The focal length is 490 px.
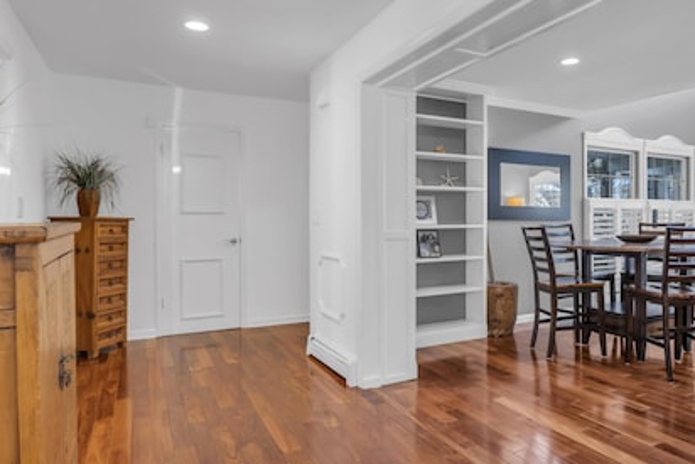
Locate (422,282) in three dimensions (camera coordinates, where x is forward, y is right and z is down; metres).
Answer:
(4.62, 0.73, 0.48)

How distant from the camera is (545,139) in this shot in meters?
5.29

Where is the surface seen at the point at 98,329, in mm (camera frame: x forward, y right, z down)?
(4246, -1921, 769)

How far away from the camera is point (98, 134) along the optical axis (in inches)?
189

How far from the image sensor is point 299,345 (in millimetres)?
4504

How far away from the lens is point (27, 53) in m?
3.71

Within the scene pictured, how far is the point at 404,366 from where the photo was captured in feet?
11.3

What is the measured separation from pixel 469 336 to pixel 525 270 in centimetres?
117

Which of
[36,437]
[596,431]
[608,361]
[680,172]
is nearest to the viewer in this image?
[36,437]

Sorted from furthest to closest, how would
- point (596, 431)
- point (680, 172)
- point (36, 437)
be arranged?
point (680, 172) → point (596, 431) → point (36, 437)

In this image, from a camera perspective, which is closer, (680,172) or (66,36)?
(66,36)

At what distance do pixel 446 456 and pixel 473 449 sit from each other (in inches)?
5.9

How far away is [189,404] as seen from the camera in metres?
3.19

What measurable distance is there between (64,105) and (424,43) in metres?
3.57

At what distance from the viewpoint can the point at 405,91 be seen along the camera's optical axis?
338 centimetres

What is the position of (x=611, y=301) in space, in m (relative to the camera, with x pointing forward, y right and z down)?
(4.15, 2.37, 0.62)

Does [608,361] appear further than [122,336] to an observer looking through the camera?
No

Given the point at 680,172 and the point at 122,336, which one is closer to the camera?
the point at 122,336

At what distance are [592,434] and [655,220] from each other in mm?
4633

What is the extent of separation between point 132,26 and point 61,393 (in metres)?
2.60

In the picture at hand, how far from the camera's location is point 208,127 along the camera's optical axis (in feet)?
16.8

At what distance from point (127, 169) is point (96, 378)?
1964 mm

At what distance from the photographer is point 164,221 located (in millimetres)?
4977
